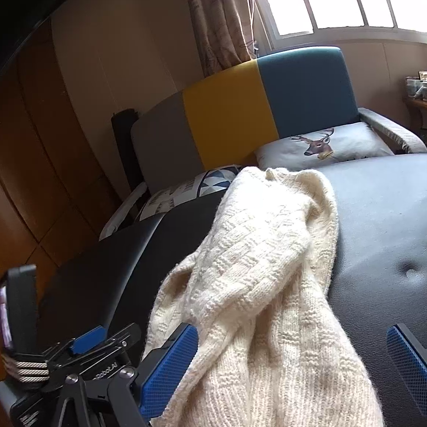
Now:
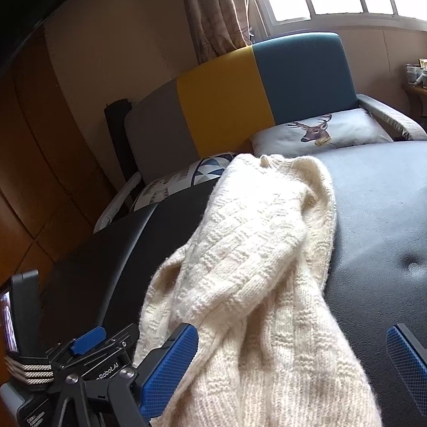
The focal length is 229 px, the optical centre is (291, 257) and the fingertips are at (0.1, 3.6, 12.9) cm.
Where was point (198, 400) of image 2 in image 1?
[210, 392]
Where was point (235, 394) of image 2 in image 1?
[244, 387]
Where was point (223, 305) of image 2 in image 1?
[234, 304]
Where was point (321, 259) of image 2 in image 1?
[324, 266]
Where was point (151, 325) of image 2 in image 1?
[160, 327]
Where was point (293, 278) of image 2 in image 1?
[298, 282]
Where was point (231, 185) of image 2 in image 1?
[239, 196]
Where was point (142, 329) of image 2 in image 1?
[151, 331]
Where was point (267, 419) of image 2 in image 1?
[274, 411]
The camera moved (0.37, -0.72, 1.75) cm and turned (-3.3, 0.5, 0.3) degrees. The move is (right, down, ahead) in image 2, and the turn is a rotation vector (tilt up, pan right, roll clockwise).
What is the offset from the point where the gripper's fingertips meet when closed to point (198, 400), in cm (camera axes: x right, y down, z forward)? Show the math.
Match in image 1: (210, 392)
Lens distortion: too large to triangulate
Depth ≈ 12.5 cm
Right of the camera ≈ -6.4 cm
Down from the camera ≈ 9.8 cm
From the fingertips = (right, down, depth) - fingertips = (-6.4, 9.8, 12.5) - (0.1, 3.6, 12.9) = (-6.5, 6.2, -0.4) cm
Between the fingers? no
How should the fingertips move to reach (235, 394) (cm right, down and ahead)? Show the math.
Match in image 1: (244, 387)
Lens distortion: too large to triangulate
Depth ≈ 13.9 cm
Right of the camera ≈ -4.0 cm
Down from the camera ≈ 9.8 cm
From the fingertips = (right, down, depth) - fingertips = (-4.0, 9.8, 13.9) - (0.1, 3.6, 12.9) = (-4.1, 6.2, 1.0) cm
Between the fingers? no
